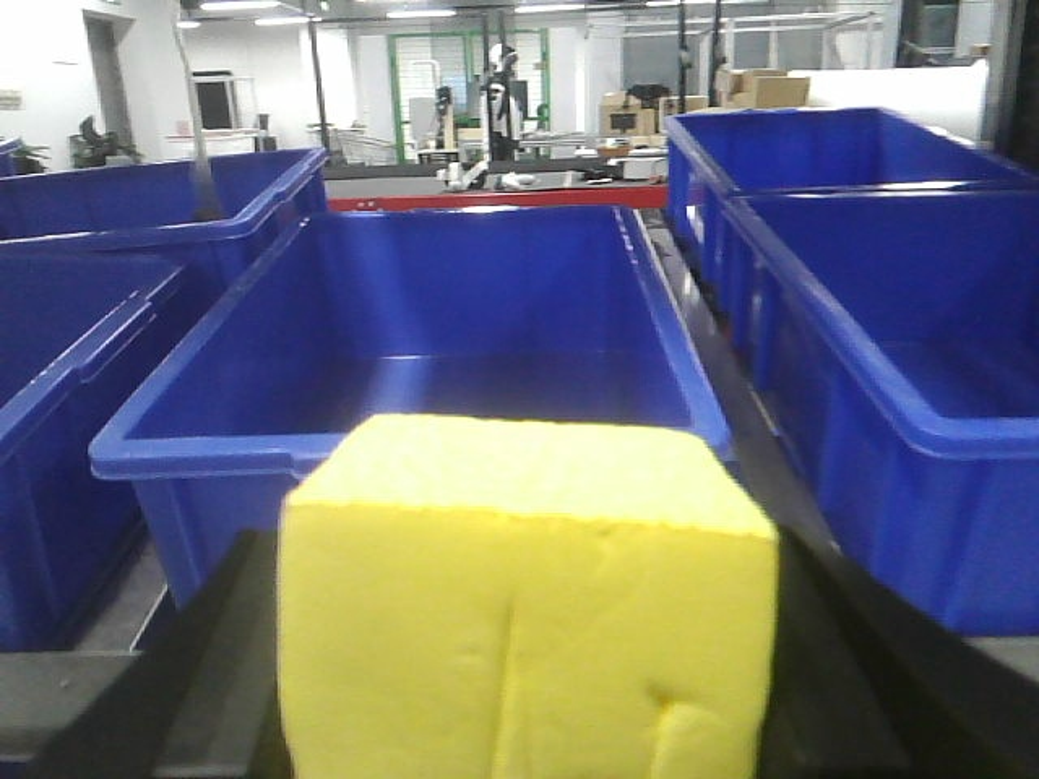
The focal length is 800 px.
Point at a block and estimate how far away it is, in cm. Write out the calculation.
Pixel: (521, 554)
Opposite edges: (278, 596), (776, 596)
Apparent span = 776 - 278 = 498 px
Actual span ≈ 4.8 cm
Distance = focal length * actual span / apparent span = 800 * 4.8 / 498 = 7.7 cm
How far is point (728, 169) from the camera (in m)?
1.194
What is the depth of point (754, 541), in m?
0.077
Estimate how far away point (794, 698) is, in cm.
8.1
